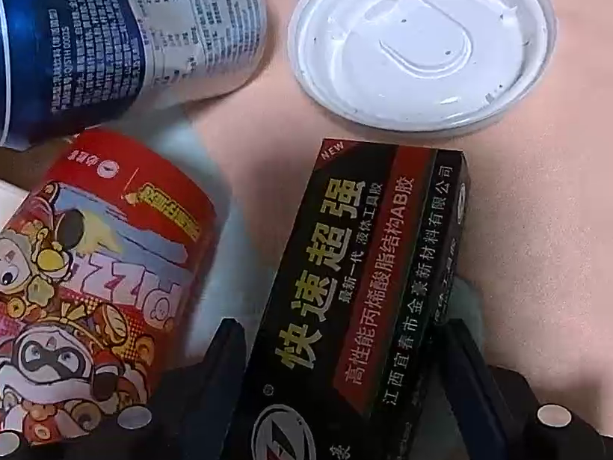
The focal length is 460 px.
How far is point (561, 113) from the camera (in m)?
0.139
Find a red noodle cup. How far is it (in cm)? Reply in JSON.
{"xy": [60, 334], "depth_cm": 9.4}
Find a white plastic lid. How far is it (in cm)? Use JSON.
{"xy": [421, 34], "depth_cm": 16.0}
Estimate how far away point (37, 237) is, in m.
0.102
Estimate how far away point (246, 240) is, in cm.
15.5
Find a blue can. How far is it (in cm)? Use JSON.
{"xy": [55, 31], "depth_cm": 9.6}
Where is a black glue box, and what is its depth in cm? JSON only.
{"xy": [338, 372], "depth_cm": 10.4}
